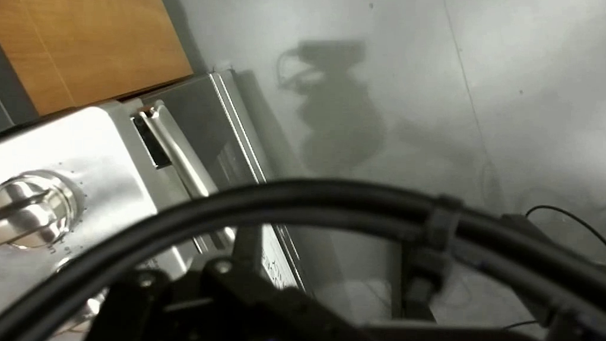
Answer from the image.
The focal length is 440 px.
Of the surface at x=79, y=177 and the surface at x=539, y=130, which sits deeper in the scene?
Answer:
surface at x=539, y=130
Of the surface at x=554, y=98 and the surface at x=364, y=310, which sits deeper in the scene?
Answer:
surface at x=364, y=310
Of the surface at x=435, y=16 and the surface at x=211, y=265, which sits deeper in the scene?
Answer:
surface at x=435, y=16
